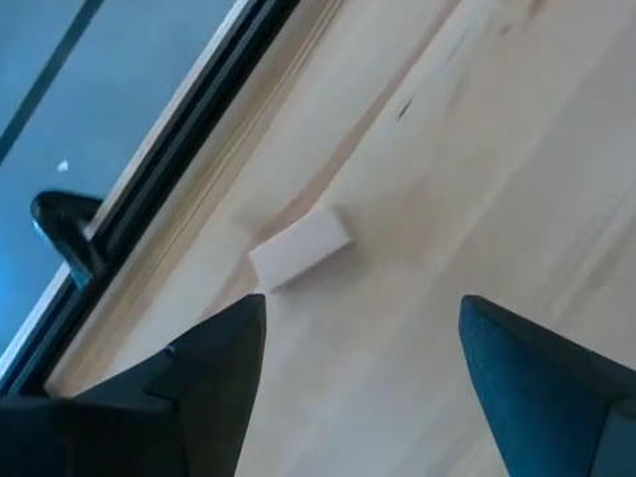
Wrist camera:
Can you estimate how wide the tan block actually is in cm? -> About 3.0 centimeters.
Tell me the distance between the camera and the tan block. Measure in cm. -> About 26.3 centimeters.
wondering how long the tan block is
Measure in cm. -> About 6.4 centimeters.
